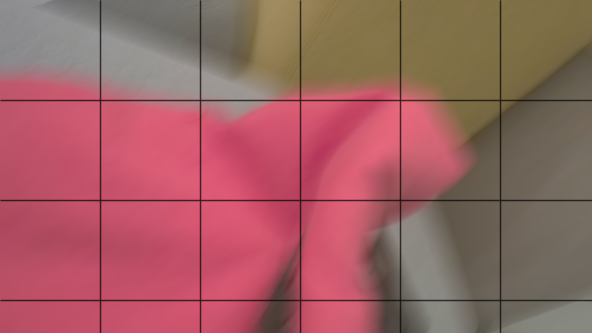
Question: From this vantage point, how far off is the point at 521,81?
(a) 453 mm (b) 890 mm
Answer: a

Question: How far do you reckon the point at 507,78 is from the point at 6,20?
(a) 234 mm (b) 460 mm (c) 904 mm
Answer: b

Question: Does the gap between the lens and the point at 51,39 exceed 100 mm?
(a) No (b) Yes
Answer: b

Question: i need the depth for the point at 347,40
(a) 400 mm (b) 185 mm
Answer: a

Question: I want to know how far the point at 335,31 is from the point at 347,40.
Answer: 14 mm

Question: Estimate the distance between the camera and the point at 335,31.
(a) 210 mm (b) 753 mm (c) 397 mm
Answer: c

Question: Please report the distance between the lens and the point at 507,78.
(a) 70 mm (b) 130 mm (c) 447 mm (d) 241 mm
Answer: c

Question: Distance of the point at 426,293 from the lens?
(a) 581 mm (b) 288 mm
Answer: b

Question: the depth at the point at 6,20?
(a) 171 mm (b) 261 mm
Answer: b

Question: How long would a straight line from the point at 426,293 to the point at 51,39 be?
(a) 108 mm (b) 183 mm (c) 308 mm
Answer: c

